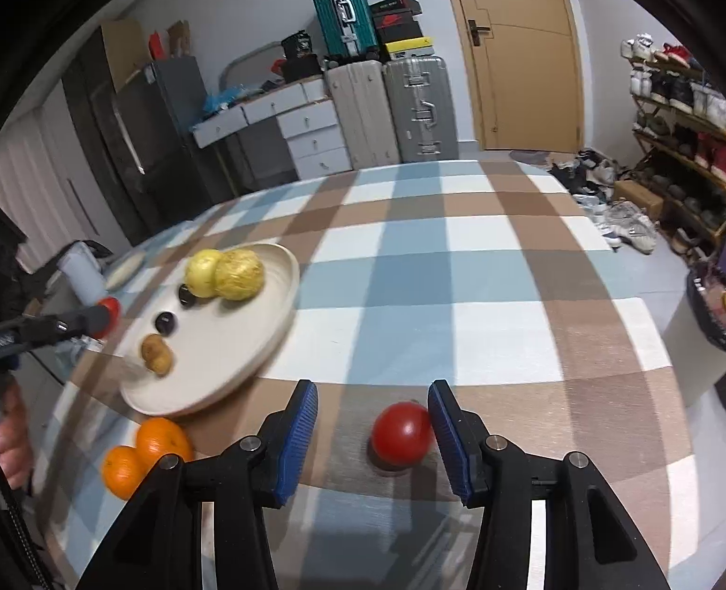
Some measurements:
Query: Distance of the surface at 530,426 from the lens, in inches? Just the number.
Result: 4.8
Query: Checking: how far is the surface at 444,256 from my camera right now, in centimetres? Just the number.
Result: 24.3
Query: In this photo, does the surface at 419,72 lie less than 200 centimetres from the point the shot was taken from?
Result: yes
